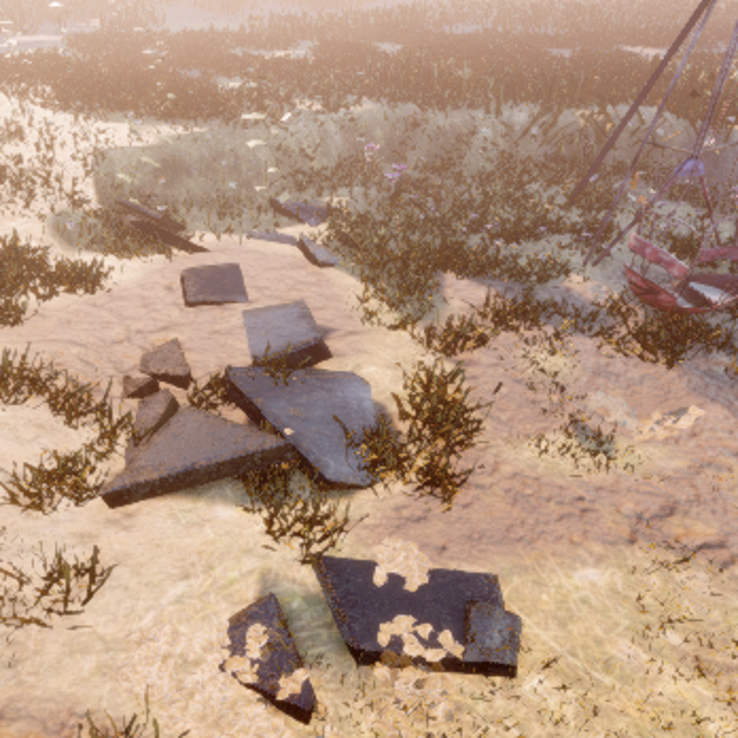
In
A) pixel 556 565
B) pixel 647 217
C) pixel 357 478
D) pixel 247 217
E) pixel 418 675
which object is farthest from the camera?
pixel 647 217

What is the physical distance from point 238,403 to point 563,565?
13.2 ft

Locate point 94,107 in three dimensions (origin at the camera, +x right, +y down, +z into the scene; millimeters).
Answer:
(-6723, -6218, 17036)

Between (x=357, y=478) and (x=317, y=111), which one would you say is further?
(x=317, y=111)

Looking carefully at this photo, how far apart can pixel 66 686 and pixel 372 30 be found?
120ft

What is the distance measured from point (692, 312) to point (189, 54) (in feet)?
67.6

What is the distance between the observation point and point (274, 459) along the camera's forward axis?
22.1 ft

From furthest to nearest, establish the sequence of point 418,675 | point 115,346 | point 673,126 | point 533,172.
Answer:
point 673,126 → point 533,172 → point 115,346 → point 418,675

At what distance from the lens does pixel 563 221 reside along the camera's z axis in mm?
14767

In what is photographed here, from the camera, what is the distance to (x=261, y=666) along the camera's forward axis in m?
4.92

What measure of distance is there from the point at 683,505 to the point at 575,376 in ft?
9.30

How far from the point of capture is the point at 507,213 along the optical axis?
15577 mm

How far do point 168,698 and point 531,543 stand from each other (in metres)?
3.67

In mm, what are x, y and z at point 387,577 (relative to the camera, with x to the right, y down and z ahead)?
(155, 1908, 5963)

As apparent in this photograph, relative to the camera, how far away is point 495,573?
6172 mm

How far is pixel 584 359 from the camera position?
33.5ft

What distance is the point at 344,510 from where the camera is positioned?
6.78 m

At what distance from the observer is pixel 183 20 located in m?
40.5

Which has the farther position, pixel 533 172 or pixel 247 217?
pixel 533 172

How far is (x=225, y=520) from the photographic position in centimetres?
651

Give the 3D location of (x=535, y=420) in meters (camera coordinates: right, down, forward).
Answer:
(2.08, 0.72, 8.85)

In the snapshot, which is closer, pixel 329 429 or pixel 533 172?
pixel 329 429

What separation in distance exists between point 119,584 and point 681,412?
24.4 feet
